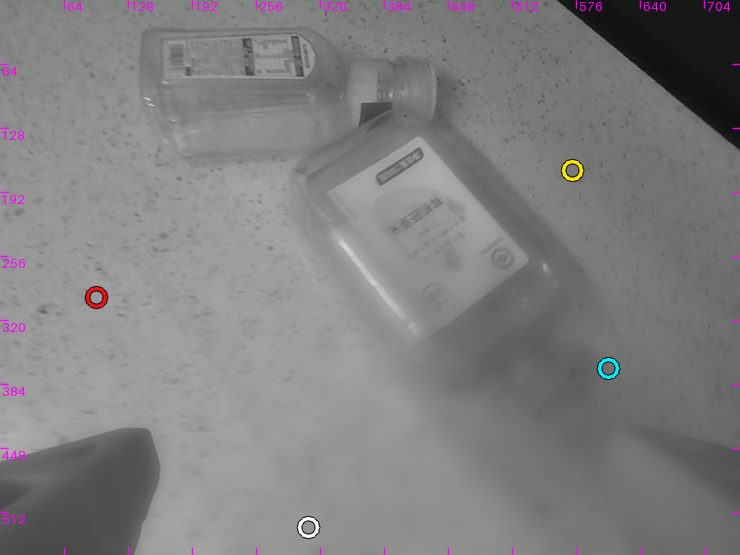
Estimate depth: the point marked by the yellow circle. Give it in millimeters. 302 mm
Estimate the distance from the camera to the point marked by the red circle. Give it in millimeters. 249 mm
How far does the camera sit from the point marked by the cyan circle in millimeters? 258 mm
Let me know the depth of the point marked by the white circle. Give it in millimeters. 219 mm
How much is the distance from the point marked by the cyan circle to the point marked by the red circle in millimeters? 292 mm
